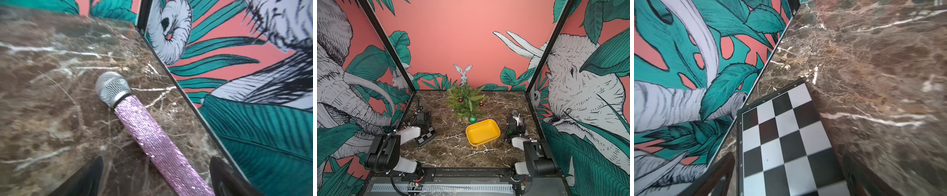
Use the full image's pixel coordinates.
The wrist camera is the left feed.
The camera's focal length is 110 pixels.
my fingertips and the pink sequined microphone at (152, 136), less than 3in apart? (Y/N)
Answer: Y.
